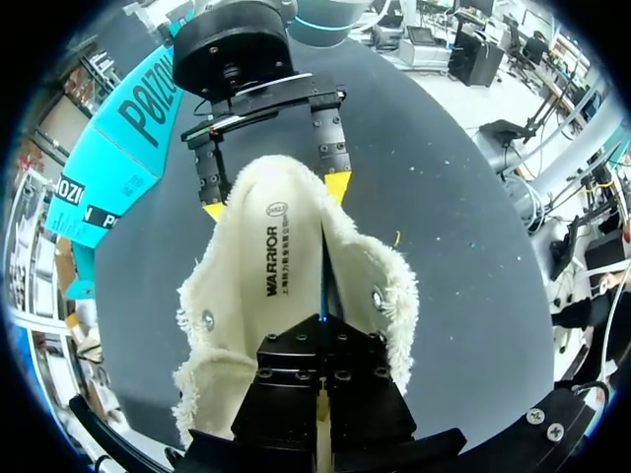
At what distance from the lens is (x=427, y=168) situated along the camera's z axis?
0.567 feet

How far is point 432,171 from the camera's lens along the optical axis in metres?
0.171

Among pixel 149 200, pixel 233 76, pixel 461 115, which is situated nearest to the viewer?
pixel 233 76

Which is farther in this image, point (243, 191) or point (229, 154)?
point (229, 154)

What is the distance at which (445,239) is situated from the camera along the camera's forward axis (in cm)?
15.4

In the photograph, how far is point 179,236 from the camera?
0.655 feet

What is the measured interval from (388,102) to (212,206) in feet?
0.747

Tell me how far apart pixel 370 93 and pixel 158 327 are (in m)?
0.391

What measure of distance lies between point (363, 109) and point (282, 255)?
0.630ft

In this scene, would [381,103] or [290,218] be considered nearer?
[290,218]

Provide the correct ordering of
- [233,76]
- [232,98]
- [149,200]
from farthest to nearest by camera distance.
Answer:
[149,200], [232,98], [233,76]

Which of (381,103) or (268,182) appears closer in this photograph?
(268,182)

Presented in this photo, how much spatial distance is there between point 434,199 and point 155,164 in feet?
1.181

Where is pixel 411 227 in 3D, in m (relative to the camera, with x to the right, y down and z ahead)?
(0.075, -0.013, 0.162)

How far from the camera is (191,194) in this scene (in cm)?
21.3

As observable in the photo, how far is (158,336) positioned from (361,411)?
0.246m

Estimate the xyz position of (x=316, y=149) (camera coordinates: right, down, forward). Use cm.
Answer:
(-0.4, -9.5, 19.7)

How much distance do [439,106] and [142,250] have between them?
1.433ft

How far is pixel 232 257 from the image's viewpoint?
12.0cm

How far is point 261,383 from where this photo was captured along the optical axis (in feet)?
0.200

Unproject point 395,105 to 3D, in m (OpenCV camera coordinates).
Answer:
(0.091, -0.165, 0.201)

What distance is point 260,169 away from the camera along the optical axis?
0.147 m

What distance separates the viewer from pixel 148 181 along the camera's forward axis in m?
0.222
